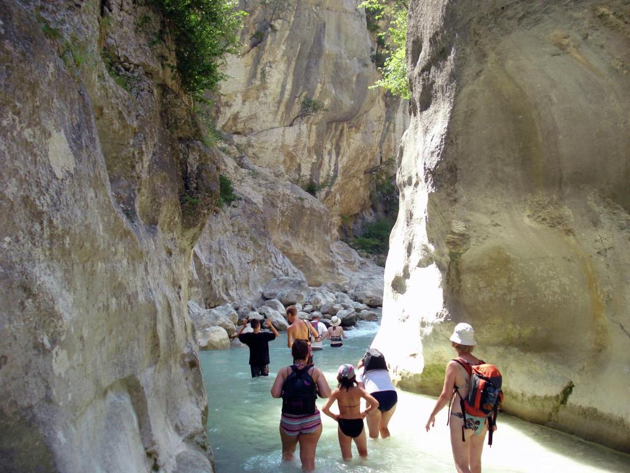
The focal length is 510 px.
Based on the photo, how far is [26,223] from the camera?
264cm

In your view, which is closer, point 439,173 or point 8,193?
point 8,193

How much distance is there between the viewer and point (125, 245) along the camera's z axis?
3.91 metres

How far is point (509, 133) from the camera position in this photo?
600 cm

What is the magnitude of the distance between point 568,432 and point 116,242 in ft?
17.1

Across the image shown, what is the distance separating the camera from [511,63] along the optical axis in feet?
18.7

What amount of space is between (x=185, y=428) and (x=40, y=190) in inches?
105

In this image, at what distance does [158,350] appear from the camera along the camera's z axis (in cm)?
435

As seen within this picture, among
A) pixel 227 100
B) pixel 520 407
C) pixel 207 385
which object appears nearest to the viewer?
pixel 520 407

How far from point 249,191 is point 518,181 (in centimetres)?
2010

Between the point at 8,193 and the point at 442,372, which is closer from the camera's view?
the point at 8,193

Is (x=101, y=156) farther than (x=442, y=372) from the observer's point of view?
No

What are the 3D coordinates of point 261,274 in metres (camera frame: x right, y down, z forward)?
(-2.27, 1.59, 21.56)

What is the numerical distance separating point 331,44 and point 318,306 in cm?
1687

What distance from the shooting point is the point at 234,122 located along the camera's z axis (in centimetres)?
2809

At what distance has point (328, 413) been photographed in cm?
457

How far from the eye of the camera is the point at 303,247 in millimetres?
27000

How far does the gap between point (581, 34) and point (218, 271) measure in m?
15.4

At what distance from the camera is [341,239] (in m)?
36.1

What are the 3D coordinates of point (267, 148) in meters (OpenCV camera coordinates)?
(-2.68, -4.97, 28.80)

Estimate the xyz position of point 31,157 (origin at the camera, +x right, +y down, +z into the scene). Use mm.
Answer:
(-1530, -424, 2764)

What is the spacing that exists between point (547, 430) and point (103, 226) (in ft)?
17.4

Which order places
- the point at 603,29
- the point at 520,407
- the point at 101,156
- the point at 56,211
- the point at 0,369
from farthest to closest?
1. the point at 520,407
2. the point at 603,29
3. the point at 101,156
4. the point at 56,211
5. the point at 0,369
